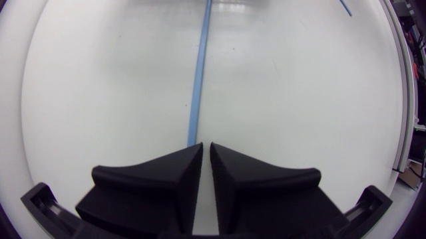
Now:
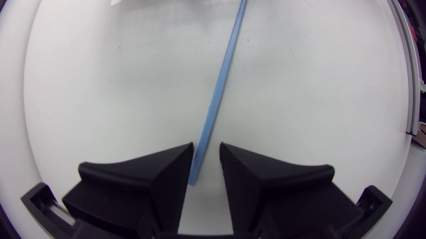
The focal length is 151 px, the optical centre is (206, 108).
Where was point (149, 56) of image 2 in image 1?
[145, 49]
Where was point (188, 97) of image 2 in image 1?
[171, 92]
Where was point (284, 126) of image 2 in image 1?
[260, 138]
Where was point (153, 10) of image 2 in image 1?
[158, 8]
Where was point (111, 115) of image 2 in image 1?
[100, 96]
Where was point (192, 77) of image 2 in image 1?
[179, 74]
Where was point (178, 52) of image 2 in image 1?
[171, 50]
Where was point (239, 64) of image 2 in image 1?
[224, 70]
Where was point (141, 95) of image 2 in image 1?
[130, 83]
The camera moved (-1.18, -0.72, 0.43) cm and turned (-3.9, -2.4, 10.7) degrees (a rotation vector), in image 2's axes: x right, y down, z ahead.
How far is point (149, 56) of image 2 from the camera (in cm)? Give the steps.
Match in image 1: (145, 49)
Lens distortion: too large to triangulate
Estimated depth ≈ 11.2 cm
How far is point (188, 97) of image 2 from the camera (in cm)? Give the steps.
Match in image 1: (171, 92)
Lens distortion: small
Without the rotation = (171, 92) rotated by (3.9, 2.4, -10.7) degrees = (174, 88)
Disparity in x = 174 − 188 = -14 px
Pixels from centre = 174 − 206 = -32 px
Depth = (focal length × move right − pixels from centre × move ahead) ÷ disparity = (151 × (-1.18) − (-32) × 0.43) ÷ (-14) = (-178.18 − (-13.76)) ÷ (-14) = -164.42 ÷ (-14) = 11.7 cm
